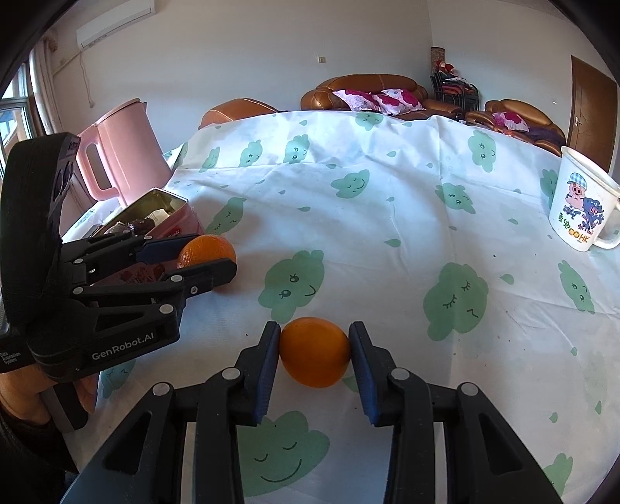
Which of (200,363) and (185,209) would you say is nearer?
(200,363)

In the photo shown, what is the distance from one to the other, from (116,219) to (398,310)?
0.354 metres

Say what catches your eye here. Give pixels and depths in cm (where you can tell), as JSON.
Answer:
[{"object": "air conditioner", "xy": [116, 23]}, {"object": "cartoon-print tablecloth", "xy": [388, 201], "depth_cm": 22.7}]

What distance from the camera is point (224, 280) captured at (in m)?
0.152

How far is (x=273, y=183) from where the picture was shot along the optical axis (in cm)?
29.4

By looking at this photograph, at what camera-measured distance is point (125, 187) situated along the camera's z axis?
0.354 metres

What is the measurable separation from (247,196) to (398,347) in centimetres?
24.3

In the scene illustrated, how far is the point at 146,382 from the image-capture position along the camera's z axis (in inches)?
4.97

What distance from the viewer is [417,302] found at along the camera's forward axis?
0.144 meters

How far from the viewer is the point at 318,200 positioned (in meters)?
0.250

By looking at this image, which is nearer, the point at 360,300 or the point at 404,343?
the point at 404,343

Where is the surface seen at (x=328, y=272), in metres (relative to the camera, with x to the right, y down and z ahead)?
(0.011, 0.004, 0.176)

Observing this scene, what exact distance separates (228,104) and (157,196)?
131.2 cm

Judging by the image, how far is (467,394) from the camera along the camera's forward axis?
60mm

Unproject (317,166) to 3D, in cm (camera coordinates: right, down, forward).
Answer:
(0.6, -14.1, 31.5)

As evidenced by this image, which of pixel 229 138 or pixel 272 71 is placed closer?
pixel 229 138

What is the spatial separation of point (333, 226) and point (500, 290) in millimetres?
153

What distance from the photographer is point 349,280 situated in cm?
16.8
